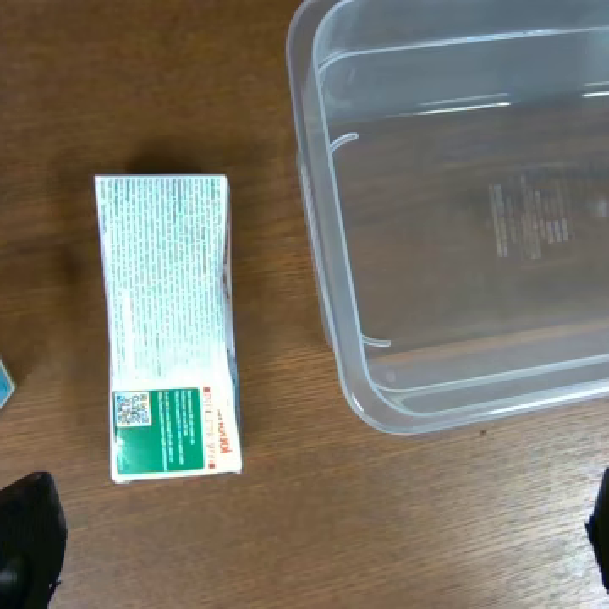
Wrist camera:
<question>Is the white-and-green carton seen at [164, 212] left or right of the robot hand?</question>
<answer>Left</answer>
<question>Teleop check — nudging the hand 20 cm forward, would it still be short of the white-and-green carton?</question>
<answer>No</answer>
